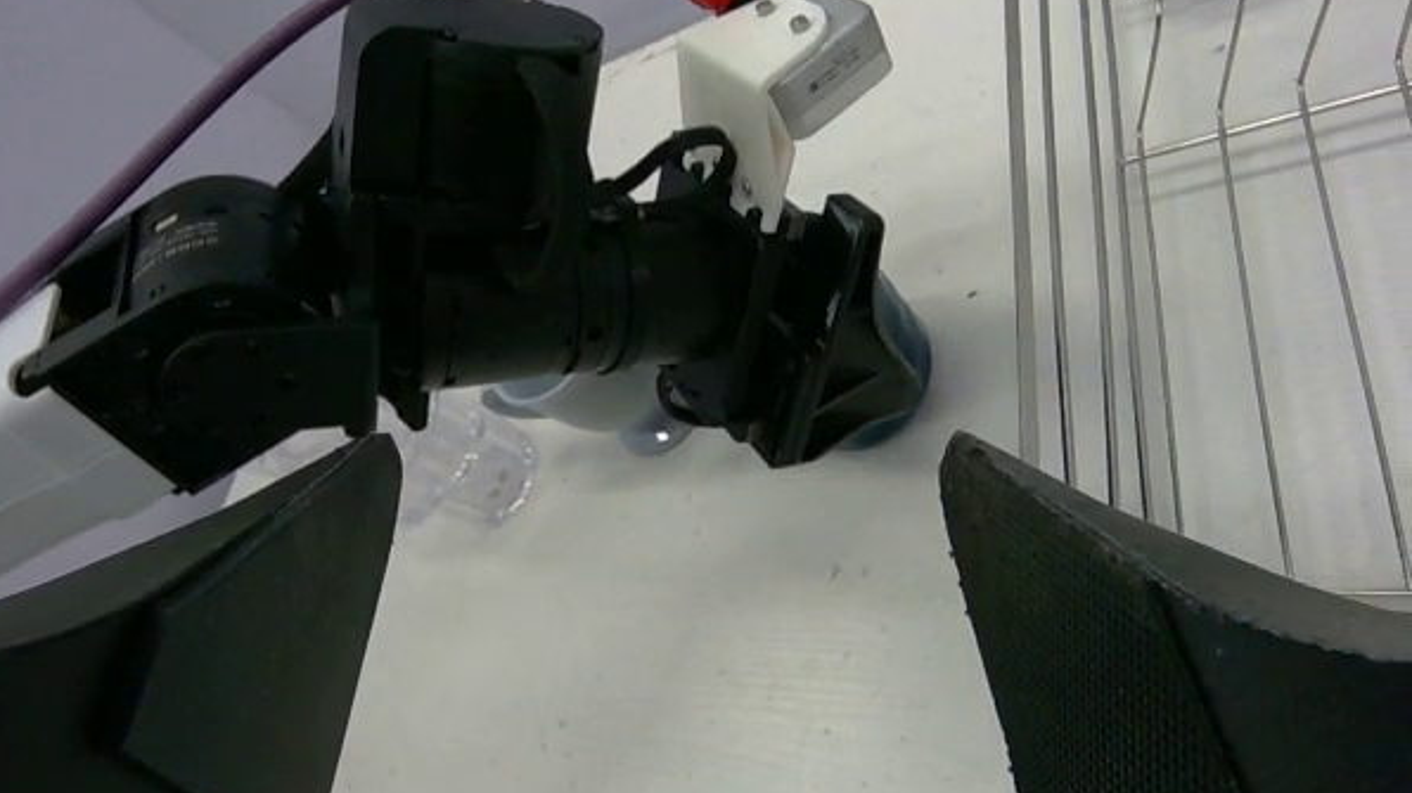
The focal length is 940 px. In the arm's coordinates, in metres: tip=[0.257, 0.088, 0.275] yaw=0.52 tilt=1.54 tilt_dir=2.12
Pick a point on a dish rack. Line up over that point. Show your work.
Dish rack: at (1209, 95)
Where the gripper would land: (1152, 746)
Gap right in the image ≈ 0.103 m
Gap up in the image ≈ 0.259 m
Image right, in the arm's axes = (cos(yaw), sin(yaw)) = (cos(0.52), sin(0.52)) = (0.868, 0.497)
Image up, in the arm's axes = (-sin(yaw), cos(yaw)) = (-0.497, 0.868)
Move = gap right × image right + gap up × image up = 0.103 × (0.868, 0.497) + 0.259 × (-0.497, 0.868) = (-0.039, 0.276) m
New position = tip + move = (0.257, 0.088) + (-0.039, 0.276) = (0.218, 0.364) m
Distance to move = √((-0.039)² + 0.276²) = 0.279 m
Lined up to begin with (within 0.02 m)? 0.279 ≥ 0.02, so no
